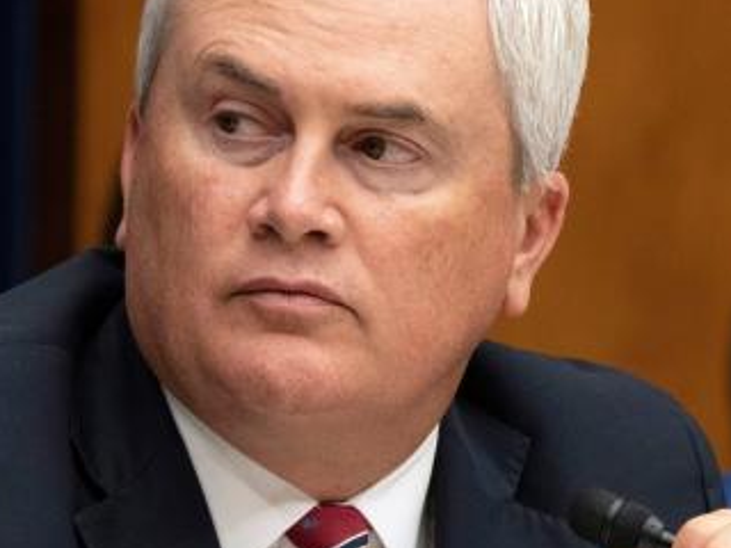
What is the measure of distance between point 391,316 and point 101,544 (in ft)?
1.04

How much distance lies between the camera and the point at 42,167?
8.96m

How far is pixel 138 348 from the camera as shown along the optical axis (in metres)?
5.30

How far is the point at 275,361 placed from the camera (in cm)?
495

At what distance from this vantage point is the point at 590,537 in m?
4.85

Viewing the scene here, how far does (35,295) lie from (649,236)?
16.0 ft

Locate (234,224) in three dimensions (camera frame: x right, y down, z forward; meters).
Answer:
(-0.11, -0.04, 4.96)

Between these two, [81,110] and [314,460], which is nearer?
[314,460]

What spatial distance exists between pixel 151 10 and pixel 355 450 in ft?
1.46

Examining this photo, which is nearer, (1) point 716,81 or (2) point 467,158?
(2) point 467,158

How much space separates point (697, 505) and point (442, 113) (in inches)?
28.0

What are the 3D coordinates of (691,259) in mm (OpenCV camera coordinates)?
(555, -25, 10247)

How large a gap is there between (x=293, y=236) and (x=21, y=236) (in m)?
3.69

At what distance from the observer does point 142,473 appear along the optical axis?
507 cm

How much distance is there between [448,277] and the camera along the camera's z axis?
5129 millimetres

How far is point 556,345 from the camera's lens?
1002 centimetres

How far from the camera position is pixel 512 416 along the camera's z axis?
5630 millimetres

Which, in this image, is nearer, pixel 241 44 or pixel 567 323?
pixel 241 44

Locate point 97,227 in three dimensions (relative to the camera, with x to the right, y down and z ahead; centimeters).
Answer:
(-39, -7, 877)

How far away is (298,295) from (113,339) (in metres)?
0.42

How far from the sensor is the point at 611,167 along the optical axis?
10.2 meters
